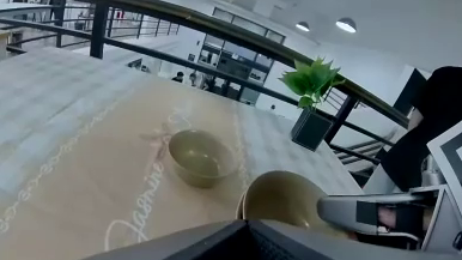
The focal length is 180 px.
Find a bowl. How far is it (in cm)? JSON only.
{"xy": [202, 161], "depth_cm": 32.6}
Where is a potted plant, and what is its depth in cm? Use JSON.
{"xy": [314, 79], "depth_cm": 45.7}
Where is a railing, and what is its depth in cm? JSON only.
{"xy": [104, 2], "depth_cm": 56.9}
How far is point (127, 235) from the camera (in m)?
0.17
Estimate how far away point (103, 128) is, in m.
0.29
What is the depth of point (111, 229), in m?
0.17
